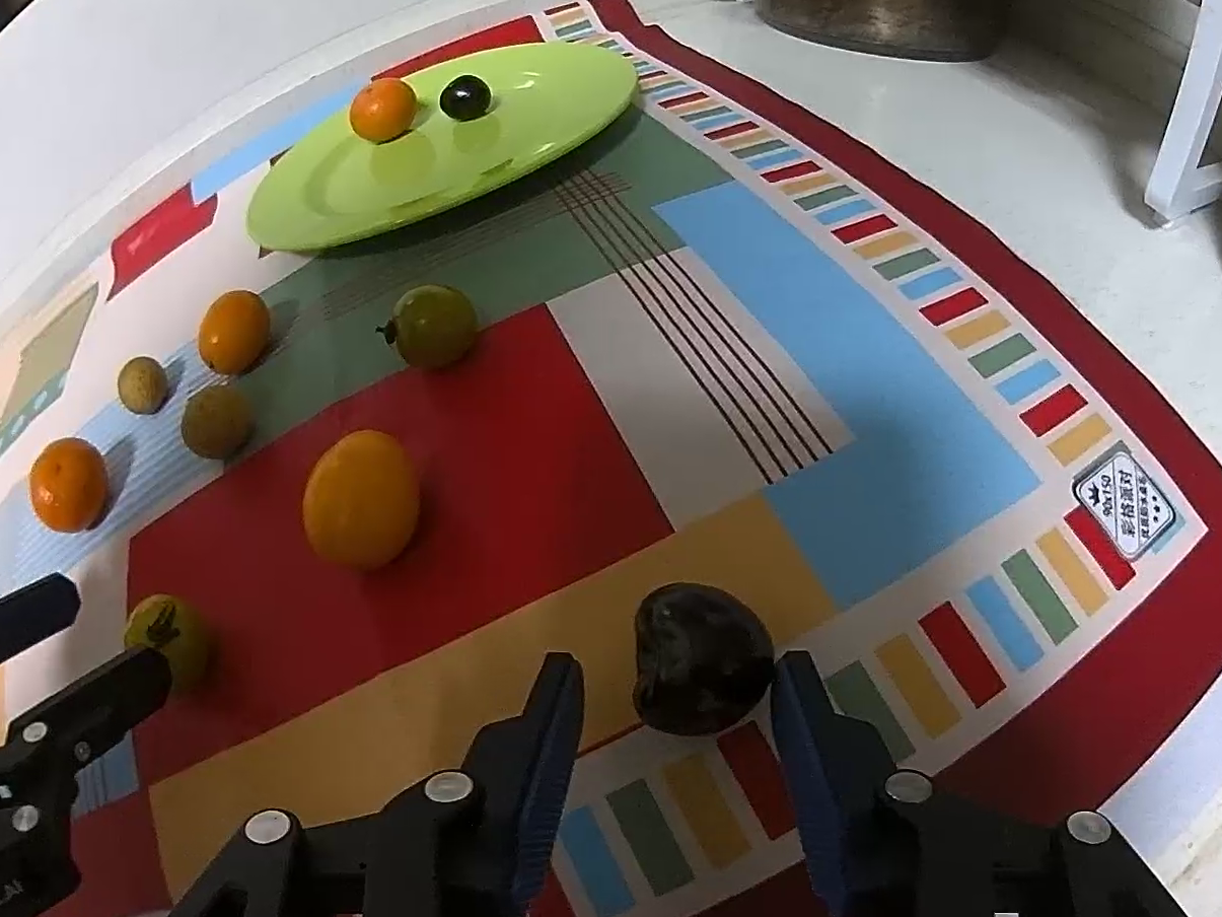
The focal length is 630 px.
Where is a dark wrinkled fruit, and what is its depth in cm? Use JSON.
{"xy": [704, 652], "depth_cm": 11.4}
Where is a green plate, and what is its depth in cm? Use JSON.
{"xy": [338, 190], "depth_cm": 26.9}
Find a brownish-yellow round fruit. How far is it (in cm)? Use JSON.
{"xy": [219, 419], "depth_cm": 17.2}
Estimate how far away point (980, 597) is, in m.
0.137
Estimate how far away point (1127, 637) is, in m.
0.126
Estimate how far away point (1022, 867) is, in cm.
6.2
